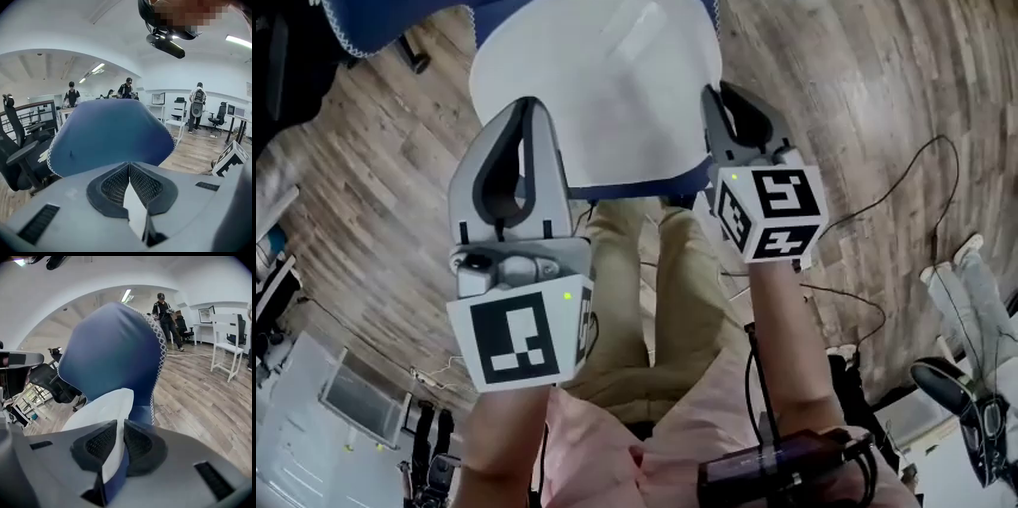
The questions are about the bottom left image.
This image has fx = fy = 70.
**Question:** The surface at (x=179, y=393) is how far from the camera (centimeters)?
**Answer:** 72 centimeters

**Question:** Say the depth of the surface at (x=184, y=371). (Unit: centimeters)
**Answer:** 99 centimeters

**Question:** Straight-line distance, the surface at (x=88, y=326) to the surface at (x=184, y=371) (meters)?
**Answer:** 1.32 meters

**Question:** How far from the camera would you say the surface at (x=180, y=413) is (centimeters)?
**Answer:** 55 centimeters

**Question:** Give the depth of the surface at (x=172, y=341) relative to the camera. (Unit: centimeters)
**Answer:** 258 centimeters

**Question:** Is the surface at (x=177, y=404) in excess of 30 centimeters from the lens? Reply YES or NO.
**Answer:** YES

